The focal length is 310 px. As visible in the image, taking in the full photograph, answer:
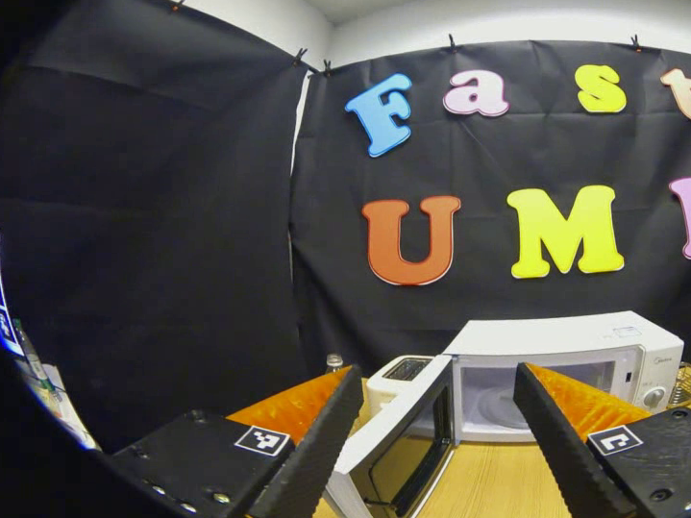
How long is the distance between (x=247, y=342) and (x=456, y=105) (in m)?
1.135

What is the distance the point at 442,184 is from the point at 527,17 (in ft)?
3.744

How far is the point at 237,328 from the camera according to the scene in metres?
0.913

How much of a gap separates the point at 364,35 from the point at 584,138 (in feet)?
5.445

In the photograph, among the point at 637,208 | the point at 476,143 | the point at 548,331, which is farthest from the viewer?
the point at 476,143

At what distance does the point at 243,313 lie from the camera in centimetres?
93.1

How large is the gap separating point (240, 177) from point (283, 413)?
0.968 m

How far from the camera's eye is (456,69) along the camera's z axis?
2.956 ft

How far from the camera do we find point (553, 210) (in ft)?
2.365

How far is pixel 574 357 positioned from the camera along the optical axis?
337 mm

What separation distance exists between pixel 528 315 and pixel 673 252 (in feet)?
1.668

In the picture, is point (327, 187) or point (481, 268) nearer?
point (481, 268)

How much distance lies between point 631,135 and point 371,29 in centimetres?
178.4

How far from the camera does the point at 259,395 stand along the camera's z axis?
0.916 metres

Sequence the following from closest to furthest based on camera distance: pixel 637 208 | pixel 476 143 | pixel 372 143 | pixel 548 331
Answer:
pixel 548 331, pixel 637 208, pixel 476 143, pixel 372 143

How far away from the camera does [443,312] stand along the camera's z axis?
866mm

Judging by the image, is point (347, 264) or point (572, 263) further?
point (347, 264)

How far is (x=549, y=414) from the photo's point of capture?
83 mm

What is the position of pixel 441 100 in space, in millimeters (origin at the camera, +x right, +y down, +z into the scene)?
(305, -642, 919)

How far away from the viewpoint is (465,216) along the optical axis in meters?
0.852

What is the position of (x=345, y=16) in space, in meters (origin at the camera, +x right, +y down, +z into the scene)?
(-0.222, -2.149, 1.759)

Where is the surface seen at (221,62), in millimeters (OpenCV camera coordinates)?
(-532, -750, 842)

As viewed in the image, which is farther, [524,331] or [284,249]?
[284,249]
